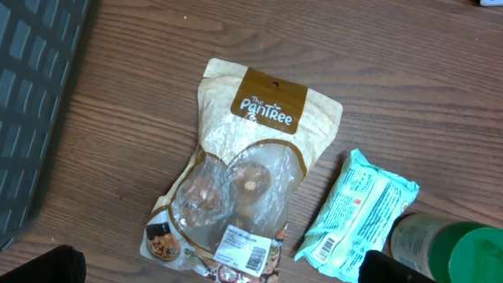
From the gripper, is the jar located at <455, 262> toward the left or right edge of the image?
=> right
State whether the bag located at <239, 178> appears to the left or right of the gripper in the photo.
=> right
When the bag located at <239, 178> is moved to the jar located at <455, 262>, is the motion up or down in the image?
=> down
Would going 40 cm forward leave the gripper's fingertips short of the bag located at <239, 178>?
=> no
